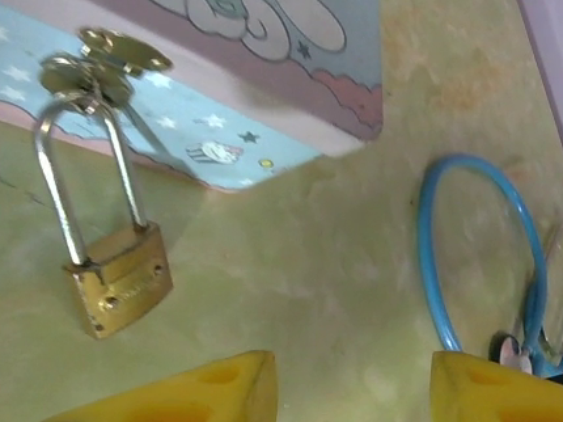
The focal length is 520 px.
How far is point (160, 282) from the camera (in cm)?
16.8
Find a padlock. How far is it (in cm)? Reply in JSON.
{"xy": [121, 275], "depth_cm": 15.3}
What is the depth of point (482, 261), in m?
0.367
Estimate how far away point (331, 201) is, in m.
0.264
